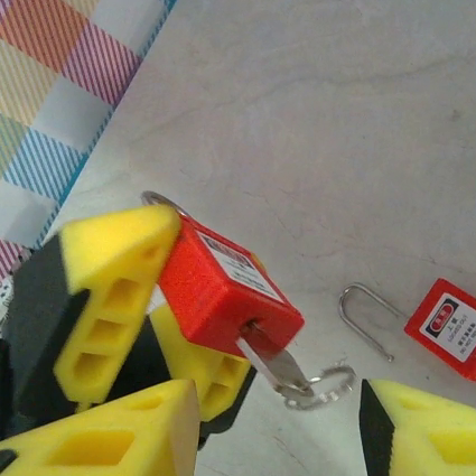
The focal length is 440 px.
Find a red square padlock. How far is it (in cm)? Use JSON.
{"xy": [218, 290], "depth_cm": 11.9}
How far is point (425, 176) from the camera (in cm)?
30.2
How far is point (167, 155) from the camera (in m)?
0.514
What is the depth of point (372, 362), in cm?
28.4
